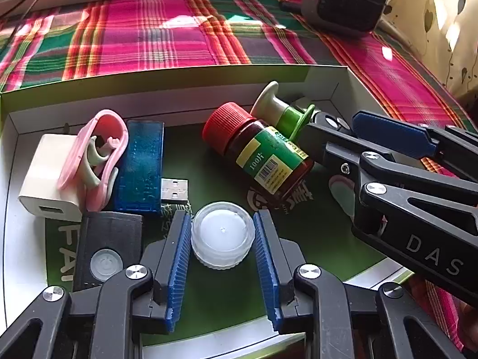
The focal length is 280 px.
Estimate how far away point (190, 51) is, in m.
0.23
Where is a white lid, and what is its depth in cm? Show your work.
Position in the image: (223, 240)
Endpoints: (223, 201), (223, 270)
Span in pixels = 270 − 201 = 69 px
Actual span ≈ 3.0 cm
Depth = focal length × actual span ÷ span in pixels = 280 × 3.0 ÷ 69 = 12.2 cm
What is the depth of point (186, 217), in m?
0.12
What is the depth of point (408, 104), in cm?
25.4
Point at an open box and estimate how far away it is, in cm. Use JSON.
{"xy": [149, 81], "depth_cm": 15.4}
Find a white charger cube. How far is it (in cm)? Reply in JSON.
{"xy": [49, 176], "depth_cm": 11.2}
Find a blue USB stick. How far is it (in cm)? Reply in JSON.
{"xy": [142, 167], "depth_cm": 13.1}
